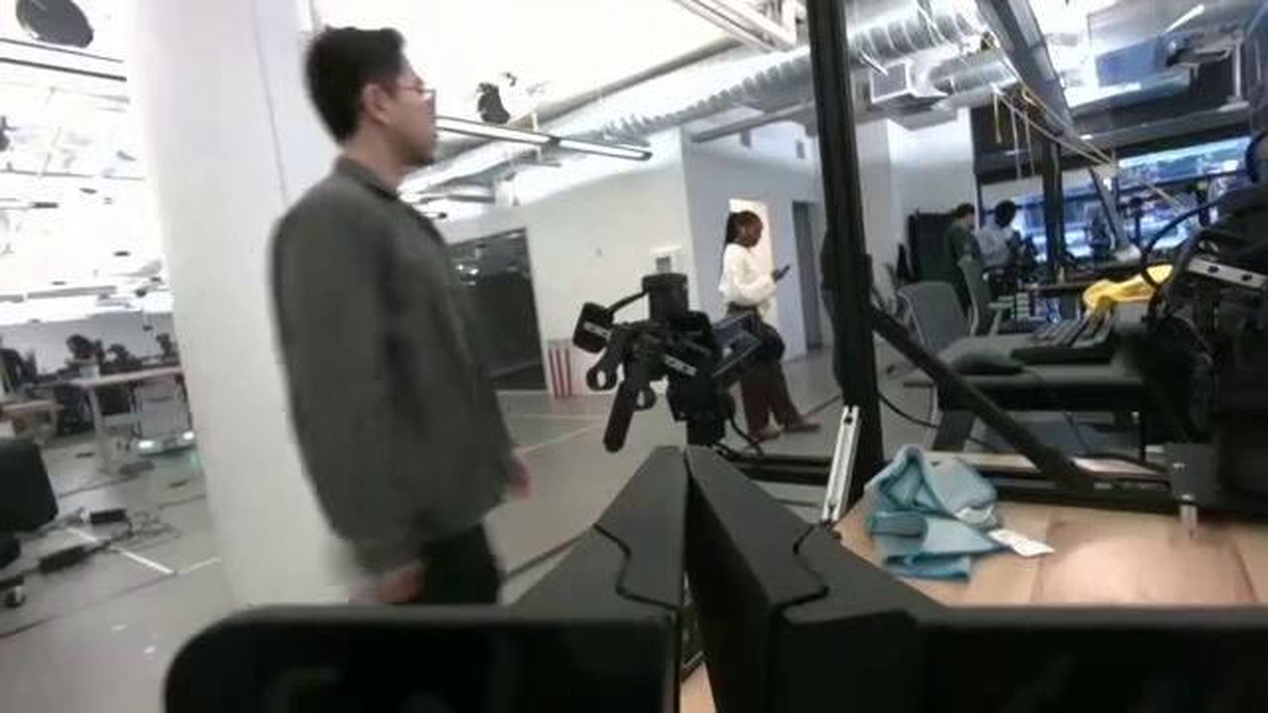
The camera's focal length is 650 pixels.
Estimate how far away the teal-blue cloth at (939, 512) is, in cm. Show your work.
Physical size ≈ 13.4 cm
Edge pixels: (870, 512), (995, 512)
Size in pixels = 995 - 870 = 125 px
Depth = focal length * physical size / size in pixels = 650 * 13.4 / 125 = 69.7 cm
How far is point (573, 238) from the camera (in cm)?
594.6
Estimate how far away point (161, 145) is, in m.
2.204
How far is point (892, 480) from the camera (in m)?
0.703
